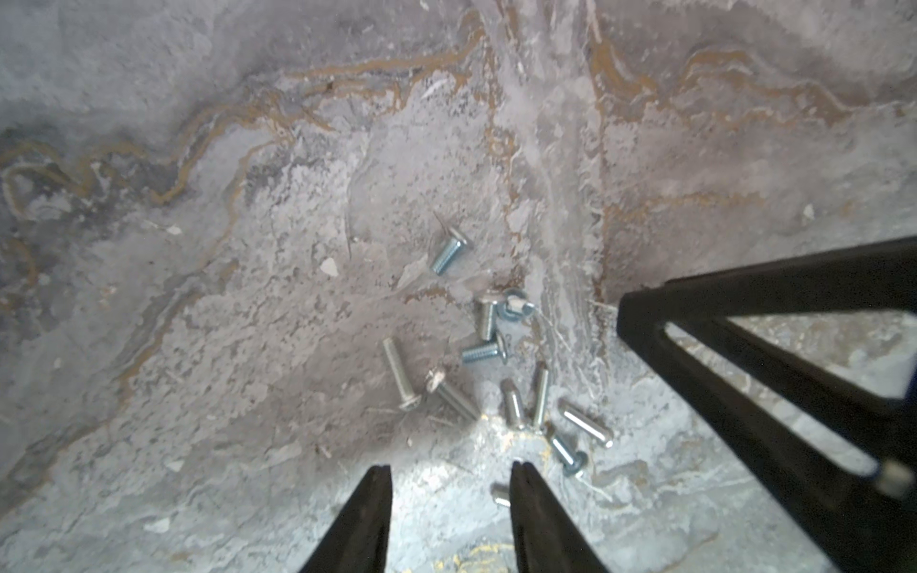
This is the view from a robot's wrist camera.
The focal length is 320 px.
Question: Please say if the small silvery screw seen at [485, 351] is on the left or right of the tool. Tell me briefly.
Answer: Right, as far as I can tell.

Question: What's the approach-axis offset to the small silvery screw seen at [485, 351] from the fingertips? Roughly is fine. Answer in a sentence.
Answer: The small silvery screw seen at [485, 351] is 3cm ahead.

